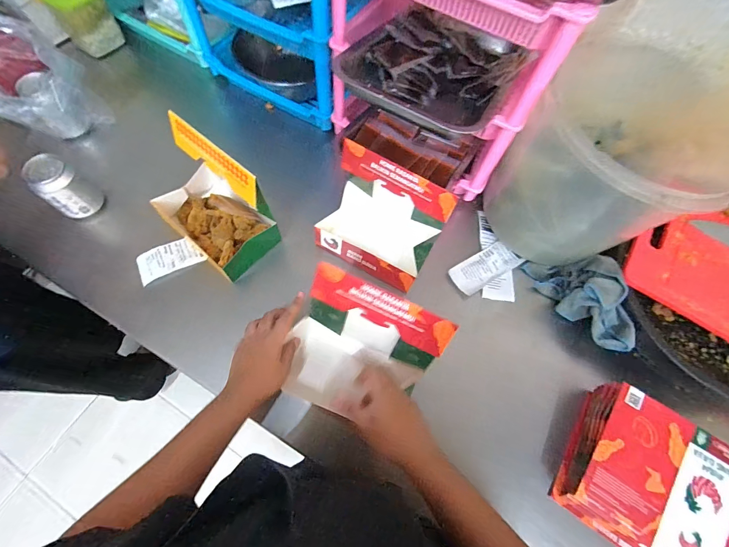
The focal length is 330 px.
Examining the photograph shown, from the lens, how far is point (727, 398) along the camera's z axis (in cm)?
46.9

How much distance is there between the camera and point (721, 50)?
0.41m

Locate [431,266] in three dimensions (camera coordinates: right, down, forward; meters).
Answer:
(0.113, -0.012, 0.565)

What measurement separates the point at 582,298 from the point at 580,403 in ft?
0.50

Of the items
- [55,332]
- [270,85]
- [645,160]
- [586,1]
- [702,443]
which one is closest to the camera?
[586,1]

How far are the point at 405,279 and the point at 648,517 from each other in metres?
0.41

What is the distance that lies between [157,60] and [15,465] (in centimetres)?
133.5

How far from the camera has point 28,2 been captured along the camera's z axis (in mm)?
656

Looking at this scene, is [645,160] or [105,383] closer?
[645,160]

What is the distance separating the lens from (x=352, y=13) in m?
0.52

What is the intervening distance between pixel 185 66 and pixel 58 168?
1.227 ft

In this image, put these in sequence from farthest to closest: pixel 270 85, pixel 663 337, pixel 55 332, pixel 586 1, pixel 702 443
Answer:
pixel 55 332
pixel 270 85
pixel 663 337
pixel 702 443
pixel 586 1

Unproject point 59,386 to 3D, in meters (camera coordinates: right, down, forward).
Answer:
(-1.032, 0.381, 1.133)

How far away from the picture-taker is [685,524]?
1.282 ft

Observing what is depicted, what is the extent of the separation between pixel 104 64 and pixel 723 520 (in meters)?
1.28

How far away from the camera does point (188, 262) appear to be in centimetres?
55.0

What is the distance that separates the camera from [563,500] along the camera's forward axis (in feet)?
1.43

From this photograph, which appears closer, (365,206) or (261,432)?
(261,432)

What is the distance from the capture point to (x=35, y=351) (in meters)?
1.12

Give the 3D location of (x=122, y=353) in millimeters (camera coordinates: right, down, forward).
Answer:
(-833, 277, 1153)

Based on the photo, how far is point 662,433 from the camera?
418 mm

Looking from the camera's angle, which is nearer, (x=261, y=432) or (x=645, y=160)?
(x=261, y=432)

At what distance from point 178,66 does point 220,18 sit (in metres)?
0.19
